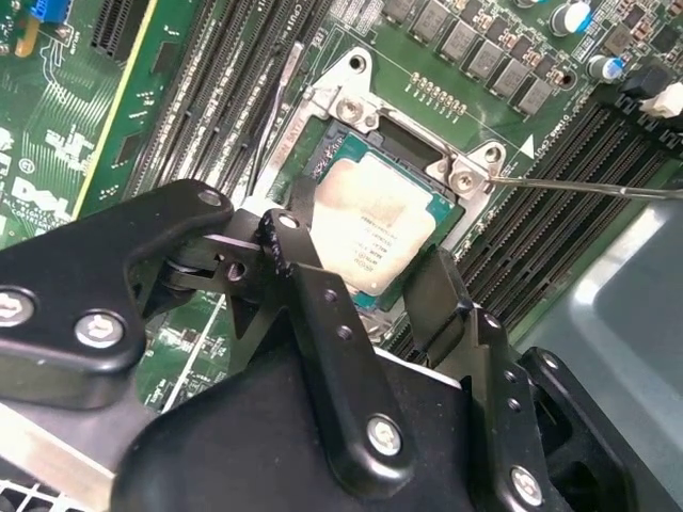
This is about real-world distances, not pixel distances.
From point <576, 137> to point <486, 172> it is 3.3 centimetres.
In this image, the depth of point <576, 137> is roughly 14.6 centimetres.
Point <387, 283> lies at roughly 16.3 centimetres from the camera.
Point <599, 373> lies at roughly 14.7 centimetres from the camera.
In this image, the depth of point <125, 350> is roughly 6.0 centimetres.
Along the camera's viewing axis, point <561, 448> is 9.7 centimetres out.
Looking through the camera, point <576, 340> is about 16.2 centimetres away.
